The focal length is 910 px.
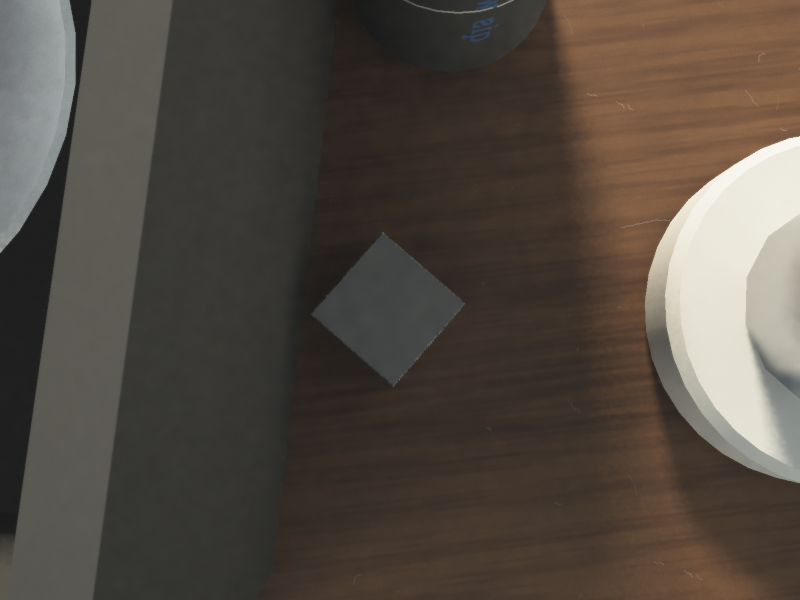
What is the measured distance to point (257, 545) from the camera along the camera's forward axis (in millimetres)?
297

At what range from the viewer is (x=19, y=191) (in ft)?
0.918

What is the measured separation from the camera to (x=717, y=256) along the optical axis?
32.3 centimetres

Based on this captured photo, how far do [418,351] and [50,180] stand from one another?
0.164m

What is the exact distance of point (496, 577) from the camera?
34.6cm

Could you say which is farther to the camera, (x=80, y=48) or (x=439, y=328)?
(x=80, y=48)

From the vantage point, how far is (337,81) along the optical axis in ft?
1.198

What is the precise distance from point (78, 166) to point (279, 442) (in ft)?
0.662

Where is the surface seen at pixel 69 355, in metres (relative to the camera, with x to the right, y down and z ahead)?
(-0.049, 0.008, 0.135)

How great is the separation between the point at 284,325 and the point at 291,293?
15 millimetres

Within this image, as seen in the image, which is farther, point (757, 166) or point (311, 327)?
point (311, 327)

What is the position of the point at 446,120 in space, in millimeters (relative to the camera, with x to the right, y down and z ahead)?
(19, -72, 364)

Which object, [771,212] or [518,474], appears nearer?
[771,212]

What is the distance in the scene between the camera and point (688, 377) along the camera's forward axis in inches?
12.63

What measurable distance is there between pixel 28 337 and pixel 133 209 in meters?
0.241

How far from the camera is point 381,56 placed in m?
0.366

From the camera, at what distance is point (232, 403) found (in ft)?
0.741
